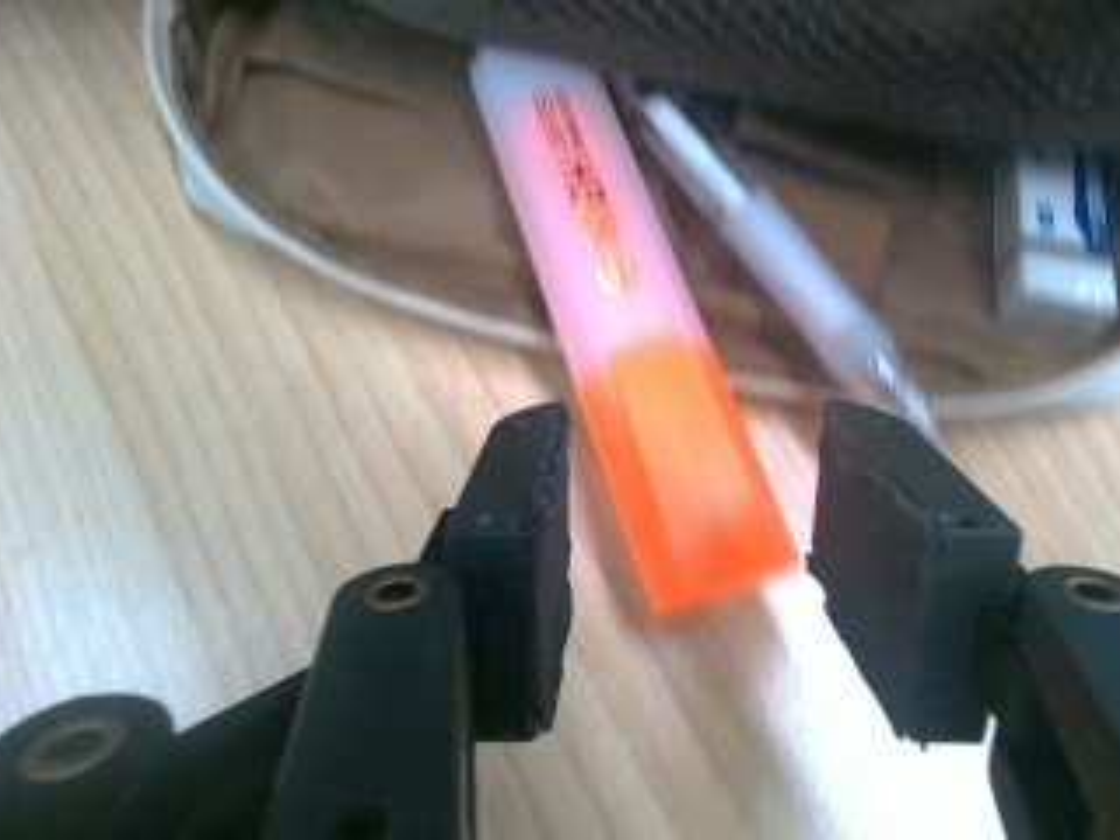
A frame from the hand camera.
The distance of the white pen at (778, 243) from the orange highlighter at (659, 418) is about 4 cm.
